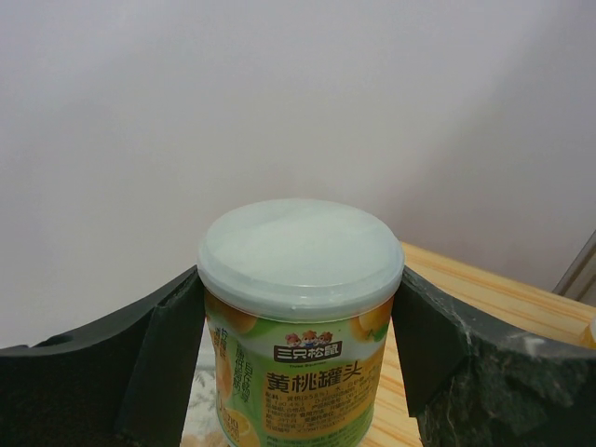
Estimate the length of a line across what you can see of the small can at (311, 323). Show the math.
Physical size: about 6.2 cm
Endpoints: (208, 323), (389, 323)
Apparent size = 389 - 208 = 181 px
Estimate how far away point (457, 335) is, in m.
0.08
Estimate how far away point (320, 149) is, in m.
0.41
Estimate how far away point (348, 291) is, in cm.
10.6
